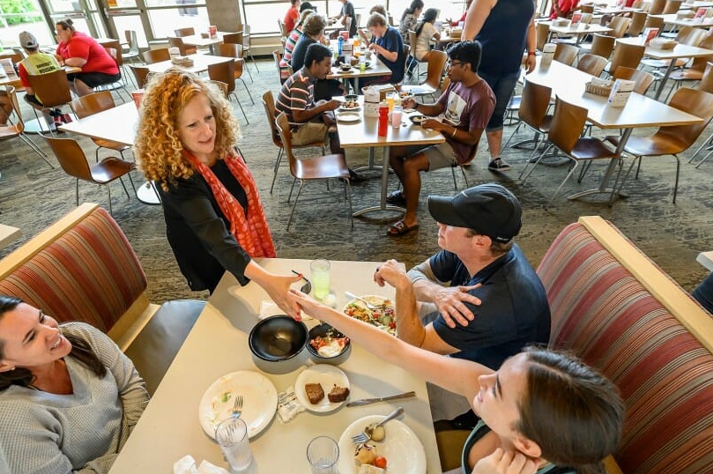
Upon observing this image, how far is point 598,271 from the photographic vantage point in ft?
4.74

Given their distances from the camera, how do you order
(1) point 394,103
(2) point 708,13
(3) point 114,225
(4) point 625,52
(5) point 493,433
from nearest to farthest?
1. (5) point 493,433
2. (3) point 114,225
3. (1) point 394,103
4. (4) point 625,52
5. (2) point 708,13

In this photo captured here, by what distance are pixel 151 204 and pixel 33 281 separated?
2683mm

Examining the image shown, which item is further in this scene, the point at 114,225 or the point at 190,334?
the point at 114,225

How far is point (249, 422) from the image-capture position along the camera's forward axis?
1.09 metres

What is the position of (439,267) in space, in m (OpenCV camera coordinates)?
(0.39, 0.14, 1.76)

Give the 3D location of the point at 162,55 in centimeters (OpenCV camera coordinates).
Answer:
(-297, -277, 573)

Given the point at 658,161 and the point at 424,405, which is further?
the point at 658,161

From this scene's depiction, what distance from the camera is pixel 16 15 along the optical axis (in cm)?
805

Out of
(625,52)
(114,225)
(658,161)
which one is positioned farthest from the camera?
(625,52)

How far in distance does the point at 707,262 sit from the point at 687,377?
948 millimetres

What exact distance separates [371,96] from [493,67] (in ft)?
4.32

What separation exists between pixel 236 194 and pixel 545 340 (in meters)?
1.49

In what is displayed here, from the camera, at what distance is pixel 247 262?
1.51 metres

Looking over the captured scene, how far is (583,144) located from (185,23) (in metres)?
9.14

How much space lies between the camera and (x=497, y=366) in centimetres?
131

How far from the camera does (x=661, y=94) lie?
20.7ft

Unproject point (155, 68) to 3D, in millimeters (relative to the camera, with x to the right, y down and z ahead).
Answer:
(-2736, -2292, 5095)

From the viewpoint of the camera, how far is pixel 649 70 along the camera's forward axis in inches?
302

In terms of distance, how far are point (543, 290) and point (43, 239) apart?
6.50ft

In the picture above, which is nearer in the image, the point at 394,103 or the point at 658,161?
the point at 394,103

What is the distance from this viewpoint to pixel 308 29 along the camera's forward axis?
4.43 meters

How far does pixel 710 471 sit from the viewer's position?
971mm
